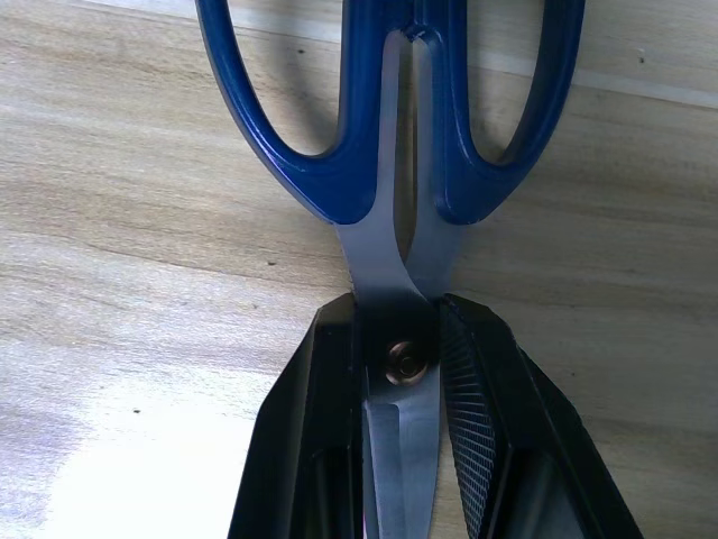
3D distance between the table at x=125, y=473 and the sharp scissors at x=393, y=168 - 4.0 in
distance camera to the sharp scissors at x=393, y=168 - 3.4 in
the table at x=125, y=473 or the blue-handled scissors at x=393, y=135 farther away - the table
measured depth of the surface at x=467, y=349 - 3.0 in
point-to-point distance the surface at x=644, y=57–the blue-handled scissors at x=393, y=135 - 3.2 in
the surface at x=467, y=349 ↔ the surface at x=220, y=362 distance - 2.6 in
